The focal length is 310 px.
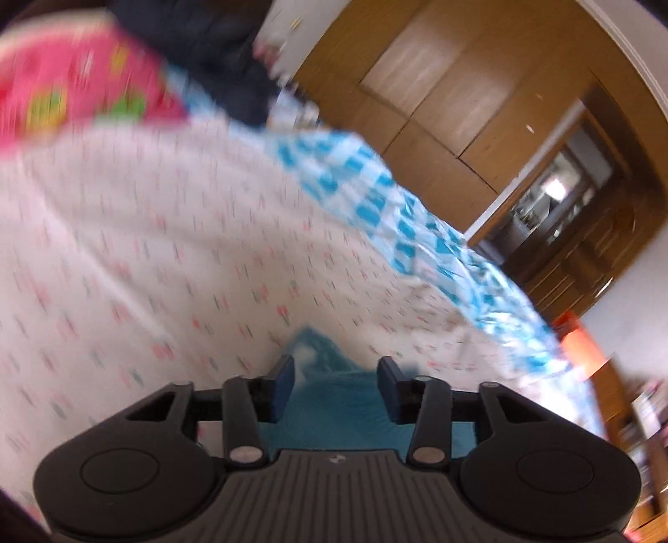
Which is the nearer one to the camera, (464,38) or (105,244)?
(105,244)

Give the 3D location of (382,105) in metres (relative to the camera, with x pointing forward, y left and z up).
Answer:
(1.781, -0.296, 1.221)

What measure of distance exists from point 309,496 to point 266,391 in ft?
0.18

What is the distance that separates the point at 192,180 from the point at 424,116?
1.90 m

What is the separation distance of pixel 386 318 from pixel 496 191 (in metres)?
2.00

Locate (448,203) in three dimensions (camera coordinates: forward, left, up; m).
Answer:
(2.043, -0.781, 0.615)

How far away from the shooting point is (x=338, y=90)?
178.5 cm

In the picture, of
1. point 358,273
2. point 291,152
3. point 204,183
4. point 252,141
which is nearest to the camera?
point 204,183

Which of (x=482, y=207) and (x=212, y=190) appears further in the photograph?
(x=482, y=207)

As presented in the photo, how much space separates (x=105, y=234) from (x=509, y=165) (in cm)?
225.6

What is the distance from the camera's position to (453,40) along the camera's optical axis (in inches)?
56.09

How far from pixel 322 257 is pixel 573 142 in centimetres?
394.7

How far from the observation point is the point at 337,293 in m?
0.37

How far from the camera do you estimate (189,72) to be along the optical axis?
43.2 cm

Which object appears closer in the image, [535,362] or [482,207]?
[535,362]

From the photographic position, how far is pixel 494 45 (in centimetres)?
136.4

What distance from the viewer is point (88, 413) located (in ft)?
0.42

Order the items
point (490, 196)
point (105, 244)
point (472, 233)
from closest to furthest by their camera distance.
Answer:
point (105, 244) < point (490, 196) < point (472, 233)

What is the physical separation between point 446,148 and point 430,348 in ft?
6.18

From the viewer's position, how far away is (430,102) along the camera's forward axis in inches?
67.10

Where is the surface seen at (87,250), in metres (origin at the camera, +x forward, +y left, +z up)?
(0.190, 0.201, 0.032)

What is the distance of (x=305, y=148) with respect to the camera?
0.68 meters

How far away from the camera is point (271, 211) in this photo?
403mm
